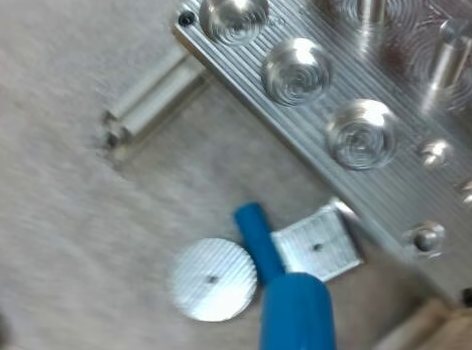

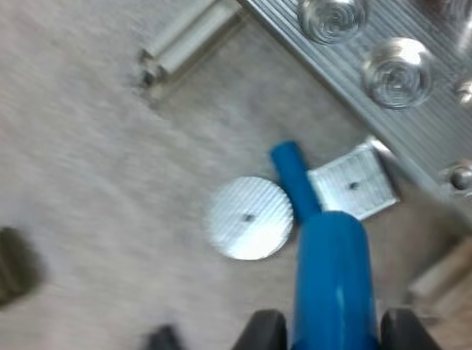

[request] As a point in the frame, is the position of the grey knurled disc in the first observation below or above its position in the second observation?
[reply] Below
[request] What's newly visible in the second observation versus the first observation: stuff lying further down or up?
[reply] Down
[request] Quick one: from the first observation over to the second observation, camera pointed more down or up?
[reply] Down
